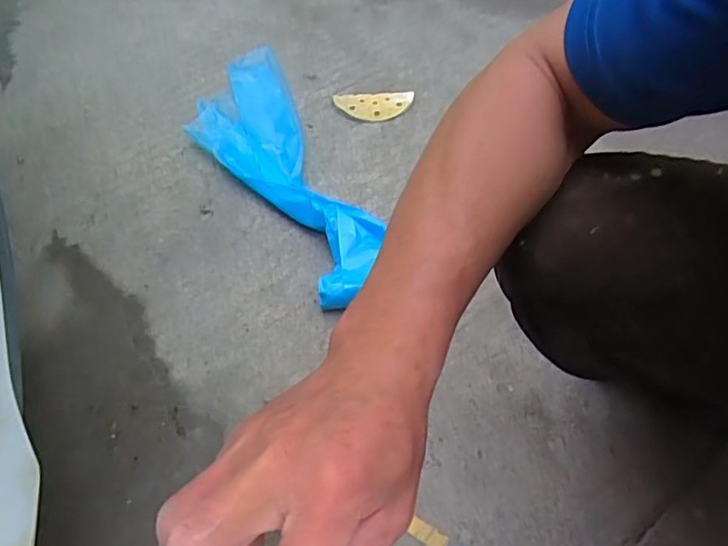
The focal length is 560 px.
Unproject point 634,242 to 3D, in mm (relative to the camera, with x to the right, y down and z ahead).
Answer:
(163, -19, 336)

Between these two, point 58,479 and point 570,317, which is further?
point 58,479

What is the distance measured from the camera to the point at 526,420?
25.08 inches

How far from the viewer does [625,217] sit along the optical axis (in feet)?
1.105

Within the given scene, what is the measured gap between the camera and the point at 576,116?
33.9 centimetres

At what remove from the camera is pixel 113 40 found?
3.670ft

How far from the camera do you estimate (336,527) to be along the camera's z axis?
0.209 meters

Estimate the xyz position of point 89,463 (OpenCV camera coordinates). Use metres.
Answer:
(-0.304, 0.211, 0.614)

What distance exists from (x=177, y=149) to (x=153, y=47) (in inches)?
11.34

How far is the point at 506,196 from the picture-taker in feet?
1.016

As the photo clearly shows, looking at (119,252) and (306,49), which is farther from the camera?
(306,49)

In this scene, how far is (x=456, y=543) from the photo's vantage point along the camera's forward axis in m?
0.555

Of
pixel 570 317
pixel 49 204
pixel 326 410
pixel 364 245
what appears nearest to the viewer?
pixel 326 410

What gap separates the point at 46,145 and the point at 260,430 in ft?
2.913

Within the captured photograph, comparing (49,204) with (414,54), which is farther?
(414,54)

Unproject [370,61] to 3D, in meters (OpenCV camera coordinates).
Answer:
(0.013, -0.427, 1.121)

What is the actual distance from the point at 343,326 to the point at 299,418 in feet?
0.219

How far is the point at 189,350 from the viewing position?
0.700 meters

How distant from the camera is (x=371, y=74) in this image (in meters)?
1.086

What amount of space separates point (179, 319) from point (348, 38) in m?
0.740

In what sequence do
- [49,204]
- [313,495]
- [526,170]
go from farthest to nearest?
[49,204] > [526,170] > [313,495]

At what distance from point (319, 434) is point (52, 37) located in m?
1.246

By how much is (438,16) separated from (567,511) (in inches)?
41.91
